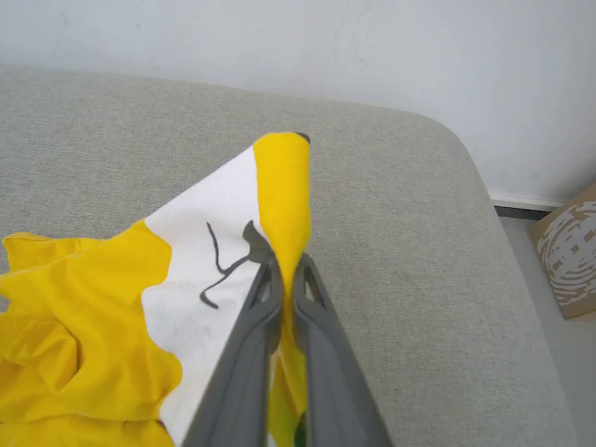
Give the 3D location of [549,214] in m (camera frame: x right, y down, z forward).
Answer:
(0.602, -0.022, 0.737)

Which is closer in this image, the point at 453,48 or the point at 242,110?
the point at 242,110

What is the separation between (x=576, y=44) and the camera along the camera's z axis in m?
0.445

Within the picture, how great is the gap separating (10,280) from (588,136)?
0.879 metres

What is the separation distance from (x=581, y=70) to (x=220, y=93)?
0.567 metres

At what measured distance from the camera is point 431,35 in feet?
1.446

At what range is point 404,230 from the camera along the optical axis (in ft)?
0.969

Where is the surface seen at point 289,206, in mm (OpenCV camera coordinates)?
(-3, -6, 99)

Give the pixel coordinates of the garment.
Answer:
(79, 310)

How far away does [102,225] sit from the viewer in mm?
239

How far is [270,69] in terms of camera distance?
1.603 ft

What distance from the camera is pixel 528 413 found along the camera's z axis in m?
0.235

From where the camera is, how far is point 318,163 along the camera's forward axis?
32.0 cm

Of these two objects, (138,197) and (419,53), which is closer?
(138,197)

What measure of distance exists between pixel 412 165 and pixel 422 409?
0.245m

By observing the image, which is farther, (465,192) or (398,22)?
(398,22)

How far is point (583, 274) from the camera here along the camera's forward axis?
2.113ft

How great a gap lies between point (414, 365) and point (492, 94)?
19.73 inches
